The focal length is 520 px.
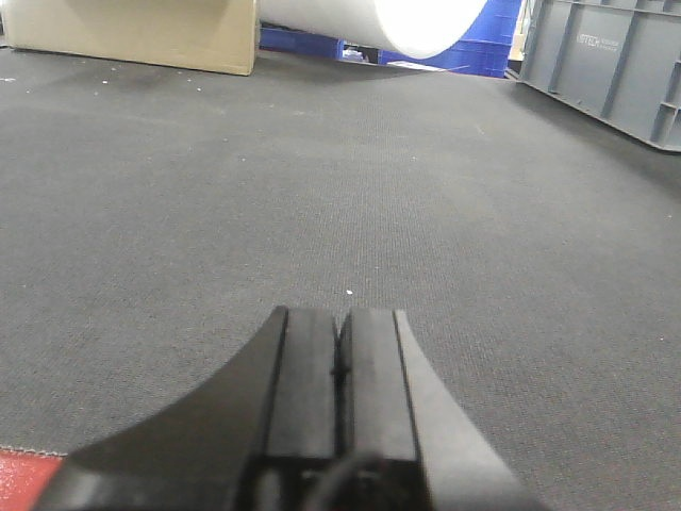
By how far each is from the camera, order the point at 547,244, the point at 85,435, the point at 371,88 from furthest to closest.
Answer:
1. the point at 371,88
2. the point at 547,244
3. the point at 85,435

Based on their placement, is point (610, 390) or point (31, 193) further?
point (31, 193)

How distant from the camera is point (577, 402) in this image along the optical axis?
0.992 feet

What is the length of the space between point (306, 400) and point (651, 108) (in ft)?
3.108

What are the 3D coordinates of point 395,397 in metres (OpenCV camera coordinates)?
(0.011, 0.027, 0.083)

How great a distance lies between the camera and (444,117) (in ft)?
2.998

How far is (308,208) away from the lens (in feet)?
1.676

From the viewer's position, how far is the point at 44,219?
17.13 inches

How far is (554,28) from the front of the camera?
46.25 inches

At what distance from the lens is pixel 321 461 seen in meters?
0.065

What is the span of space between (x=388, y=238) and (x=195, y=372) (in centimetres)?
22.9

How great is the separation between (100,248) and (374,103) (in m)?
0.656

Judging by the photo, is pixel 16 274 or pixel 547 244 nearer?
pixel 16 274

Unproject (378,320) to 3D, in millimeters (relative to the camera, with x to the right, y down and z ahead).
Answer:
(10, 18, 105)

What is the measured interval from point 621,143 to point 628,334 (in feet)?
1.965

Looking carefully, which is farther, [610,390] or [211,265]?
[211,265]

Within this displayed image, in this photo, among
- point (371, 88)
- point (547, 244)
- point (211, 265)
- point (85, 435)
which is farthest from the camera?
point (371, 88)

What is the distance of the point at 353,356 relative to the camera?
0.312 ft

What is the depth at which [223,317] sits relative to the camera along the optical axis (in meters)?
0.338

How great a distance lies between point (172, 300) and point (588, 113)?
934mm

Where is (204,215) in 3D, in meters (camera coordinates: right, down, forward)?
(-0.110, -0.012, 0.473)

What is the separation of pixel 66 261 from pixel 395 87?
0.868 meters

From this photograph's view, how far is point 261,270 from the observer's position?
397mm
